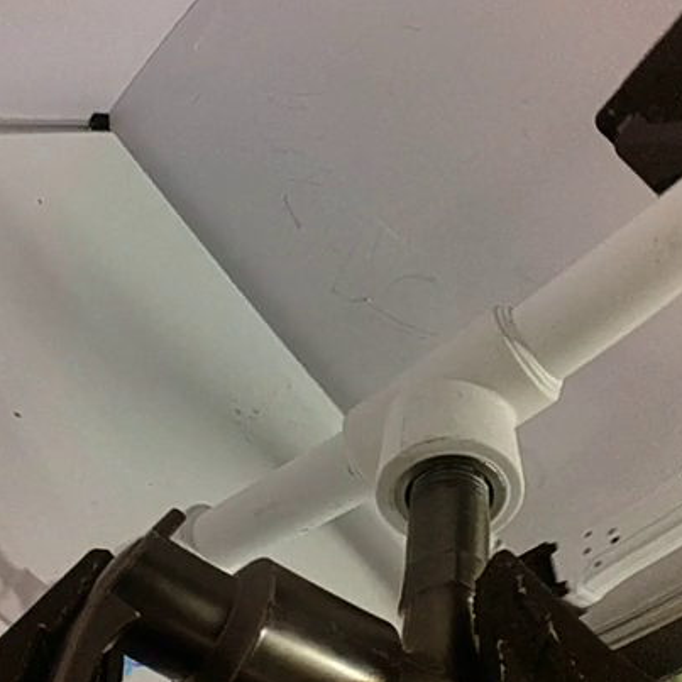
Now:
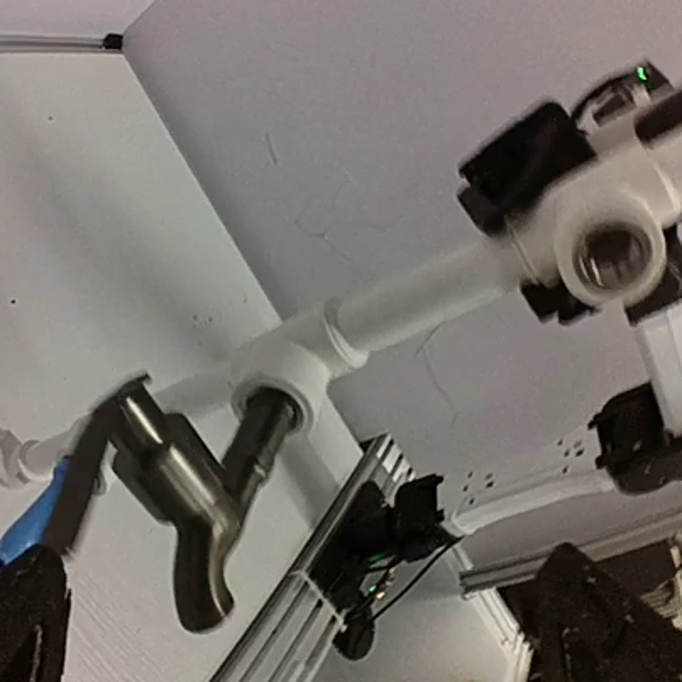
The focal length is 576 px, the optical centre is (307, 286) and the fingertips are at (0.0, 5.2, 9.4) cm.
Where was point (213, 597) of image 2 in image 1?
out of view
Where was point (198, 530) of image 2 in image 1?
out of view
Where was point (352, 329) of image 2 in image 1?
[545, 341]
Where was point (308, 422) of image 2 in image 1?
[513, 495]
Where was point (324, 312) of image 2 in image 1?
[496, 324]
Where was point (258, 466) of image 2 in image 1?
[469, 595]
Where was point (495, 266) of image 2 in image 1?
out of view
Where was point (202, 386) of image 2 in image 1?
[296, 486]
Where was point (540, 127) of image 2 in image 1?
out of view
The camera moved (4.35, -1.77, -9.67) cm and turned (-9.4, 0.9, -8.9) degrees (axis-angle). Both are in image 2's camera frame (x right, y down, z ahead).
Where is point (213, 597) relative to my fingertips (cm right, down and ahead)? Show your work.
In image 1: out of view, so can't triangulate
Estimated depth ~ 16.8 cm
Right of the camera ~ -3.1 cm
Down from the camera ~ 10.2 cm
Offset = (right, down, depth) - fingertips = (-3.1, 10.2, 16.8) - (0.0, 5.2, 9.4) = (-3.1, 5.0, 7.4) cm
If I closed now, would that point be between the fingertips? no
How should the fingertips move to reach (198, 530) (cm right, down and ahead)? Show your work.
In image 1: out of view, so can't triangulate
Estimated depth ~ 17.9 cm
Right of the camera ~ -3.6 cm
Down from the camera ~ 8.2 cm
Offset = (right, down, depth) - fingertips = (-3.6, 8.2, 17.9) - (0.0, 5.2, 9.4) = (-3.6, 3.0, 8.5) cm
If I closed now, would that point be between the fingertips? no
